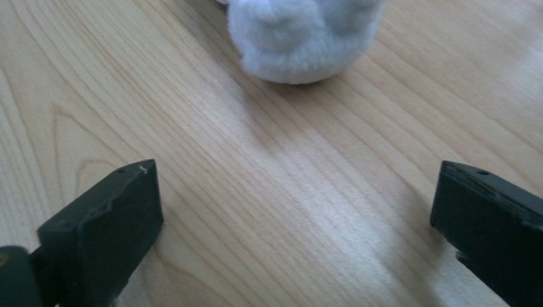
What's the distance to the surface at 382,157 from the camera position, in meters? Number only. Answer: 0.108
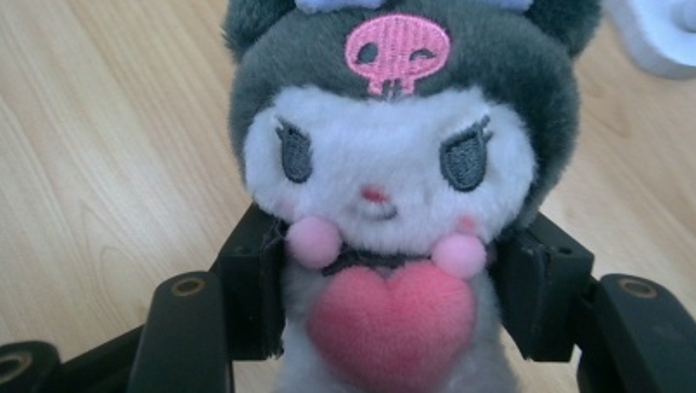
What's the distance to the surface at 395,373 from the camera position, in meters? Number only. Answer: 0.060
